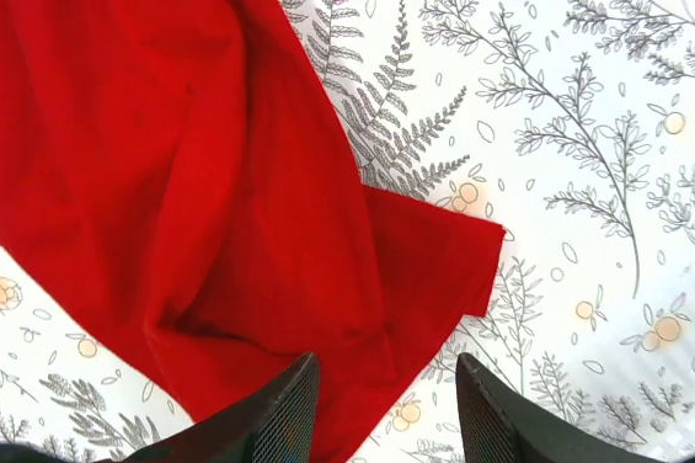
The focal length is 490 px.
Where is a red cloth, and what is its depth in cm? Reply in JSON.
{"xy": [183, 200], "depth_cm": 19.3}
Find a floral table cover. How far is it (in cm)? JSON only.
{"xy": [613, 128], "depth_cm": 20.8}
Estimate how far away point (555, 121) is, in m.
0.207
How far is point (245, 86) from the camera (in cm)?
19.2
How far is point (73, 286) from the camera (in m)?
0.205
